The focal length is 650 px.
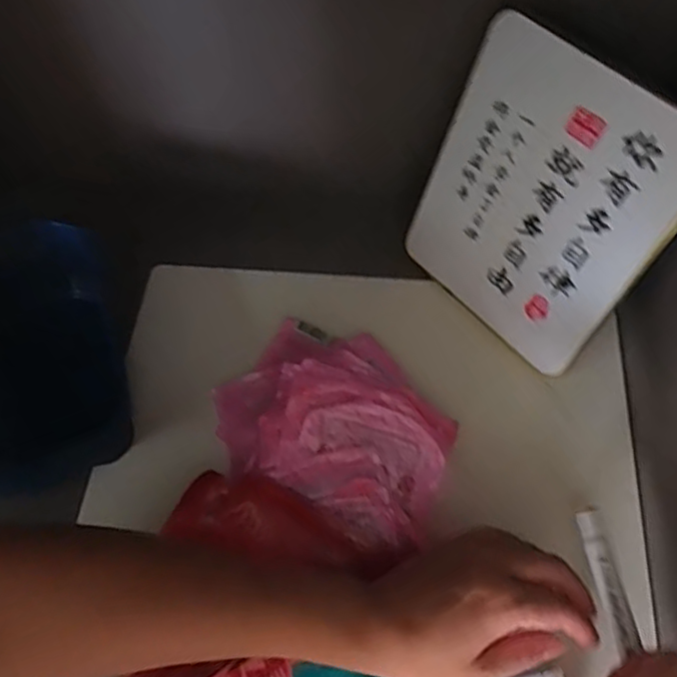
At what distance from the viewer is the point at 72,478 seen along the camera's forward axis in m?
0.548

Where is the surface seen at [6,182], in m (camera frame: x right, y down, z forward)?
(-0.310, -0.146, 0.608)

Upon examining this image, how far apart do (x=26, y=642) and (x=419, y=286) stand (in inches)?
16.75

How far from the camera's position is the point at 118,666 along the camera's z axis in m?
0.356

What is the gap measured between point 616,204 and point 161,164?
0.437 metres

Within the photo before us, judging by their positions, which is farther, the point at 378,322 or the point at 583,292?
the point at 378,322

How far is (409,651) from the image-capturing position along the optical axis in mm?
371

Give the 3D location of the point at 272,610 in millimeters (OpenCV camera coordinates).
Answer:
(-37, 152, 373)

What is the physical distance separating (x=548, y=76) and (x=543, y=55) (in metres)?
0.015

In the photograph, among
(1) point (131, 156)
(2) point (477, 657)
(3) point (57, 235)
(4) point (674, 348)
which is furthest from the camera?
(1) point (131, 156)

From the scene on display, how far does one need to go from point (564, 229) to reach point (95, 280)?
0.425 m

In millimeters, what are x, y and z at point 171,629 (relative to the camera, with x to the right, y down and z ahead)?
(-89, 155, 357)

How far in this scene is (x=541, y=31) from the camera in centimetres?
44.5

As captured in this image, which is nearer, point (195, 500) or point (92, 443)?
point (195, 500)

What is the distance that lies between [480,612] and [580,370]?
10.16 inches

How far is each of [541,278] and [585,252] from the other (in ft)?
0.158

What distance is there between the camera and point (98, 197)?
26.81 inches

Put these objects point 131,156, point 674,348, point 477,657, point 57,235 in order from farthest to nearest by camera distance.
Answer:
point 131,156
point 57,235
point 674,348
point 477,657

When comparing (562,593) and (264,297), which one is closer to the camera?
(562,593)

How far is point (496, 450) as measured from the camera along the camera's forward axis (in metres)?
0.598

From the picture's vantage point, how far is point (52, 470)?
1.779ft

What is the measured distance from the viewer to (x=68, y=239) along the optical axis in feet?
1.894

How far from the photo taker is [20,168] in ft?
1.932
